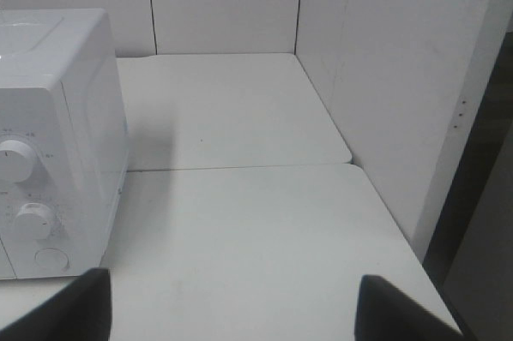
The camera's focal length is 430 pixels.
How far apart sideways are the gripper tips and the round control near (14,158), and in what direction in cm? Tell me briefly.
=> 20 centimeters left.
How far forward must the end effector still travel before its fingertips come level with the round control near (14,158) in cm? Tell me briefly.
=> 28 centimeters along the approach axis.
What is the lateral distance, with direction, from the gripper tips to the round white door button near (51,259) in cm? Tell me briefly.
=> 21 centimeters left, roughly.
